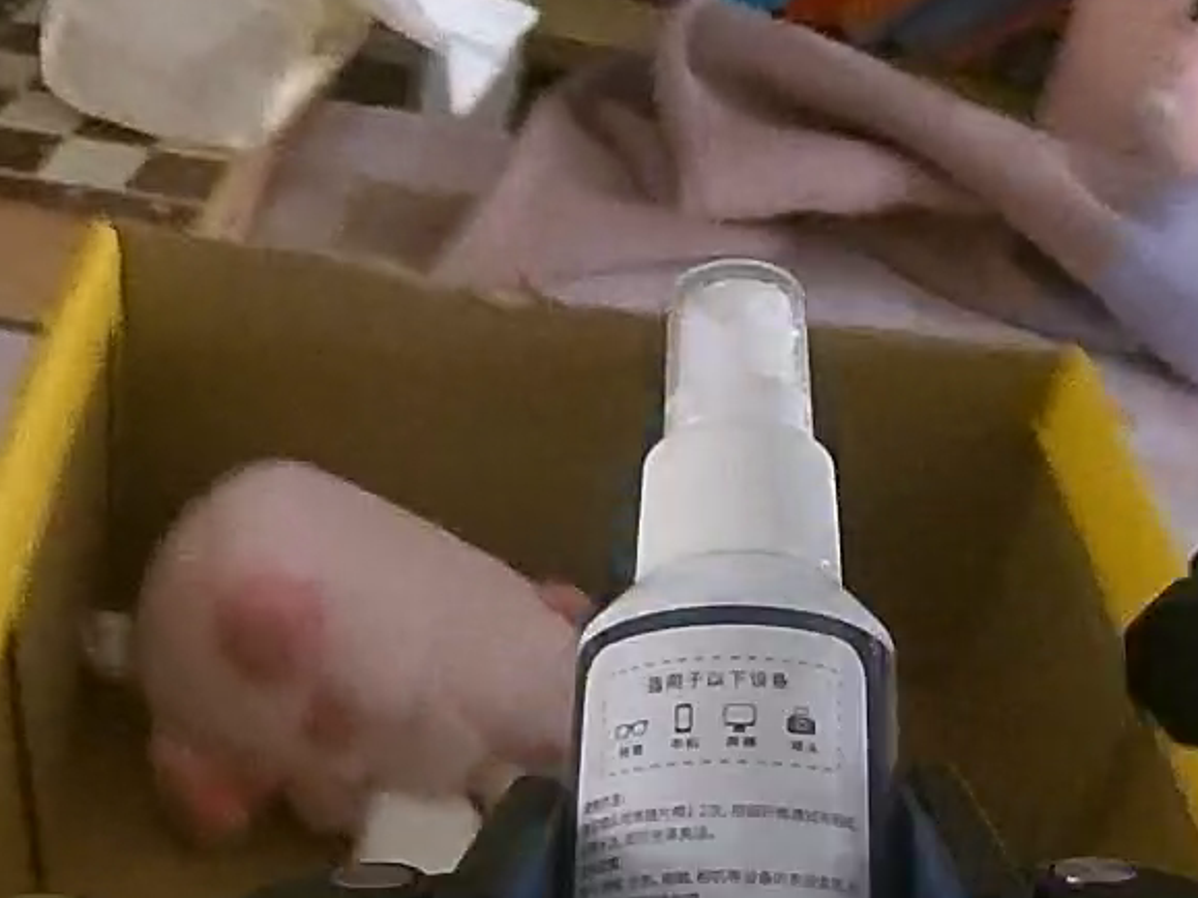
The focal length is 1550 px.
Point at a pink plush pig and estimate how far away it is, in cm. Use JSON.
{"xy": [330, 665], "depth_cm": 30.6}
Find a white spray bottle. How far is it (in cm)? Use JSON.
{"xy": [737, 762], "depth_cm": 12.8}
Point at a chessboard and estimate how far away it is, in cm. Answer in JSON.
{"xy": [17, 166], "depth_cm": 46.0}
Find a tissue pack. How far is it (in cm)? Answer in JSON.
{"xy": [216, 3], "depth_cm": 46.3}
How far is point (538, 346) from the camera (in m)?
0.351
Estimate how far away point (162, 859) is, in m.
0.324
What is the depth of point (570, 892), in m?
0.128
